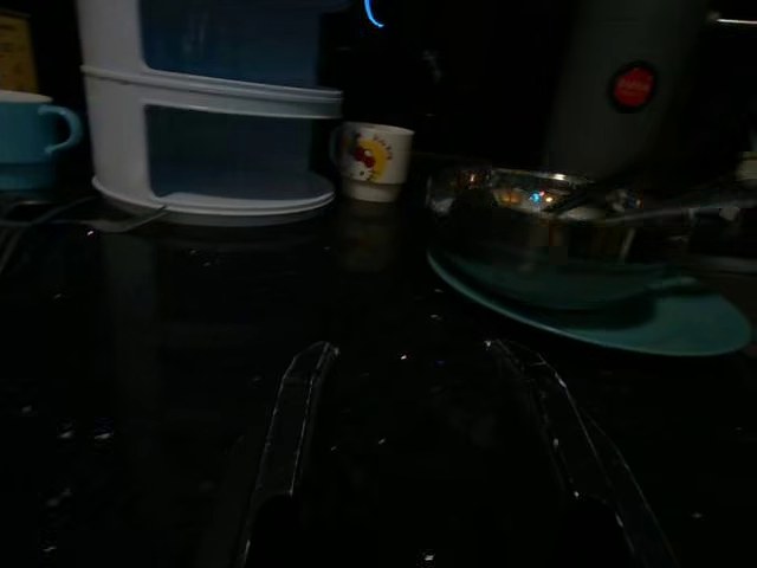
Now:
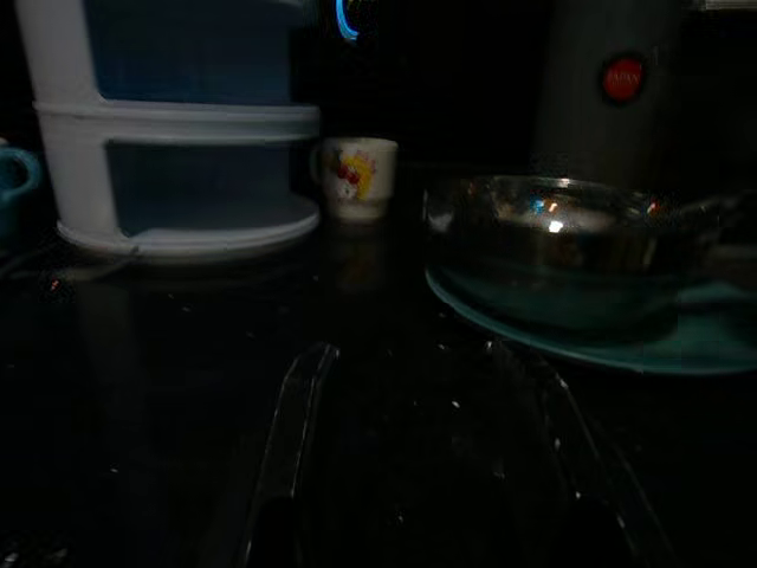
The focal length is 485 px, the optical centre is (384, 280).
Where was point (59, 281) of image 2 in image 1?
[94, 230]
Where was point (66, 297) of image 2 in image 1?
[97, 246]
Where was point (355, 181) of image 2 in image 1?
[370, 165]
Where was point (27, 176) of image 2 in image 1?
[69, 133]
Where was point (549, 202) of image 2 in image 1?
[545, 195]
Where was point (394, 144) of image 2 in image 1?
[410, 133]
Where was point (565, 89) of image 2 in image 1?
[578, 93]
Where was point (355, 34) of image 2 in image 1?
[380, 26]
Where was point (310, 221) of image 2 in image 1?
[325, 198]
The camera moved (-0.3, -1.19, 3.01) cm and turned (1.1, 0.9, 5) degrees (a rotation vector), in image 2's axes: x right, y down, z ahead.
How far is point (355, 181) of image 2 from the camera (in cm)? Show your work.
Match in image 1: (370, 165)
Lens distortion: small
Without the rotation = (370, 165) rotated by (-1.1, -0.9, -5) degrees = (353, 177)
Disparity in y = 177 − 181 = -4 px, too small to triangulate
Depth ≈ 51.1 cm
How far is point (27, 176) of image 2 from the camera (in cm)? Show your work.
Match in image 1: (69, 133)
Lens distortion: small
Without the rotation = (69, 133) rotated by (-1.1, -0.9, -5) degrees = (48, 170)
Disparity in x = 48 − 27 = 21 px
Pixels from centre = 48 − 384 = -336 px
Depth = (focal length × move right − pixels from centre × move ahead) / disparity = (485 × (-0.3) − (-336) × 3.01) / 21 = (-145.5 − (-1011.36)) / 21 = 865.86 / 21 = 41.2 cm
